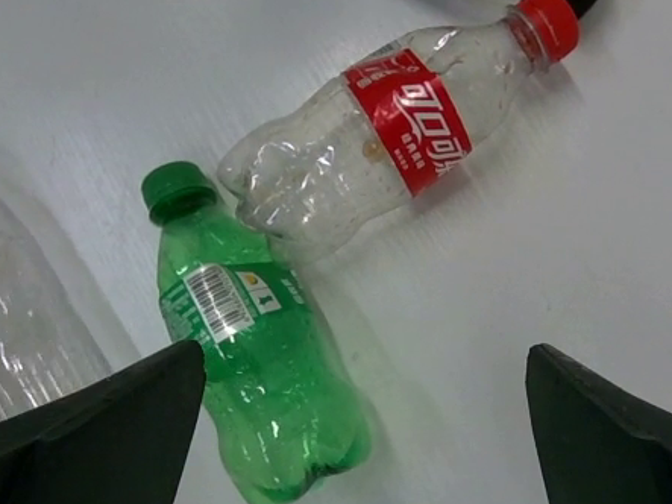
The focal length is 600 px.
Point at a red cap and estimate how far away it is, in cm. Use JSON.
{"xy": [551, 17], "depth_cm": 23.7}
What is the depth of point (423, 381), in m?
0.285
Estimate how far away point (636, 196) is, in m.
0.277
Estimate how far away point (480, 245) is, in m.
0.283
